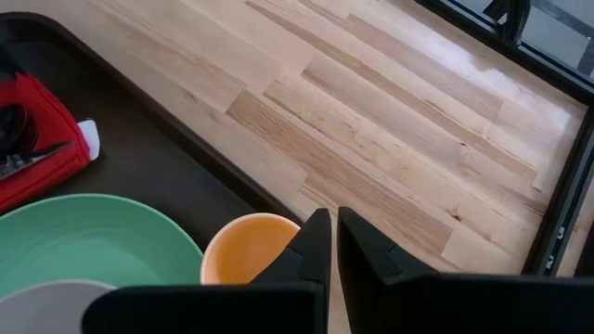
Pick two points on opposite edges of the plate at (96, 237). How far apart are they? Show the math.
Actual size ~ 8.2 cm
Edge pixels: (95, 194), (101, 281)
Size in pixels = sqrt((101 - 95)**2 + (281 - 194)**2) = 87 px
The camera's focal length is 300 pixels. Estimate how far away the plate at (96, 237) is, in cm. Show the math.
Distance = focal length * actual size / size in pixels = 300 * 8.2 / 87 = 28.3 cm
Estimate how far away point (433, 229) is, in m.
0.334
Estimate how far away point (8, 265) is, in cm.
27.6
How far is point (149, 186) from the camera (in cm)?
31.5
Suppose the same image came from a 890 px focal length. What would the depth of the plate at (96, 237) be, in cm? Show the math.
Distance = focal length * actual size / size in pixels = 890 * 8.2 / 87 = 83.9 cm
